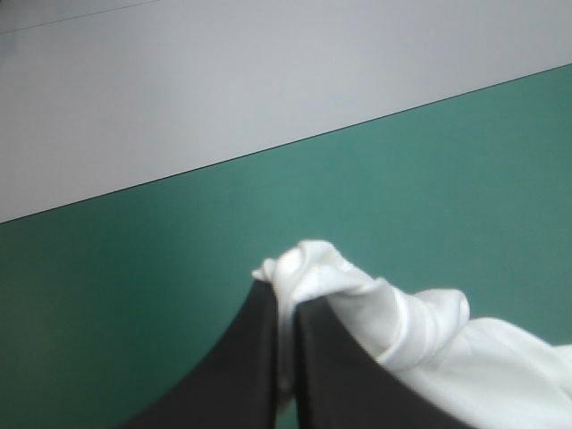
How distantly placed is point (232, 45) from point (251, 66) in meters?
0.055

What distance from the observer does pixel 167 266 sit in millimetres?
475

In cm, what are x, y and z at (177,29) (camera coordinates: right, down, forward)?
(-16.4, -25.6, 69.6)

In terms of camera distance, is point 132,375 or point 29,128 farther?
point 29,128

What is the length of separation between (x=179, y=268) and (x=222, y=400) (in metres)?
0.424

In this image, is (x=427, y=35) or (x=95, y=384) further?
(x=427, y=35)

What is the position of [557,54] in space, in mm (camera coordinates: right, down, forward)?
(410, -207, 666)

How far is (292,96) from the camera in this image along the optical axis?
624 mm

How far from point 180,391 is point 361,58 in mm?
652

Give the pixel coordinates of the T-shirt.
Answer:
(322, 273)

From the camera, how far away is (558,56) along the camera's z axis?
0.663 metres

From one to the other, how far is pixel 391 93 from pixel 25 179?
19.38 inches

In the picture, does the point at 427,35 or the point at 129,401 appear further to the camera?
the point at 427,35

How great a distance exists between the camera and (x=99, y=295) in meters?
0.457

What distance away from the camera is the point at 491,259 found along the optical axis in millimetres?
483

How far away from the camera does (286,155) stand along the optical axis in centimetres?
55.9

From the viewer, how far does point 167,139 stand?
22.97 inches

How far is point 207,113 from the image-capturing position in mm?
607
